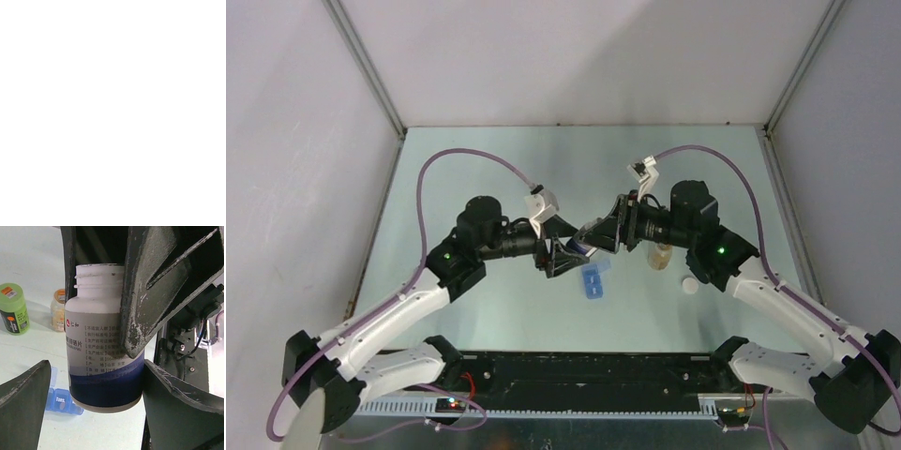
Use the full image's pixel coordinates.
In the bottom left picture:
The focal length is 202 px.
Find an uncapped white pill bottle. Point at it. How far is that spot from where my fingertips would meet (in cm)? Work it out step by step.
Where the fingertips would meet: pixel (94, 364), depth: about 14.9 cm
Uncapped white pill bottle: pixel (98, 333), depth: about 10.6 cm
Ahead = object depth - fingertip depth = 10.6 - 14.9 = -4.3 cm
Right of the fingertips: about 0.2 cm
Down from the fingertips: about -2.1 cm
Distance = sqrt(ahead^2 + right^2 + down^2) = sqrt((-4.3)^2 + 0.2^2 + (-2.1)^2) = 4.8 cm
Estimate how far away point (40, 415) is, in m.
0.121
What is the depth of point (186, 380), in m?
0.437
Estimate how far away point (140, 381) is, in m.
0.122
